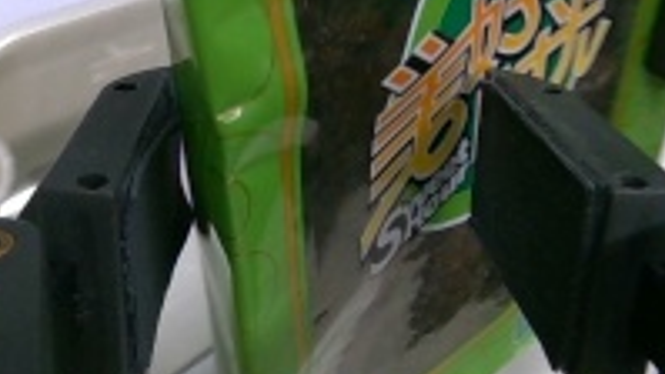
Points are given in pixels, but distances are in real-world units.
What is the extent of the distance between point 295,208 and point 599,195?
32mm

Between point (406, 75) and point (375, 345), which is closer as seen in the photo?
point (406, 75)

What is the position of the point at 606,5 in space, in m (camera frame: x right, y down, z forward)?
(0.040, -0.027, 0.108)

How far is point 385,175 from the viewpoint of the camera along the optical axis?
3.57 inches

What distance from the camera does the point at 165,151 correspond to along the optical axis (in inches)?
3.50

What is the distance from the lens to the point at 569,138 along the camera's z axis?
3.31 inches

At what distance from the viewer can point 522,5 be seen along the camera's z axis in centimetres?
9.3

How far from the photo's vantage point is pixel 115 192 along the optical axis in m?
0.074

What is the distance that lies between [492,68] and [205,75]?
4.3 cm

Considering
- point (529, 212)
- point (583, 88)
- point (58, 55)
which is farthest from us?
point (58, 55)

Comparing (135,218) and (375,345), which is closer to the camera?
(135,218)

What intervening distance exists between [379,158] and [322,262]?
1.4 cm

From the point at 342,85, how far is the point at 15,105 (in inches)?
3.51

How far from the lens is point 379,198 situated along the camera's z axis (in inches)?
3.62

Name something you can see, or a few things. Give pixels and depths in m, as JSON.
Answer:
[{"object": "packet", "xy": [412, 61], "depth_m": 0.085}]

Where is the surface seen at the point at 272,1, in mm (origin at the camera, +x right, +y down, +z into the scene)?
(-6, -18, 68)

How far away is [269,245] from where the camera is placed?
0.082m

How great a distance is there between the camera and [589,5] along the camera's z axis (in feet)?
0.340
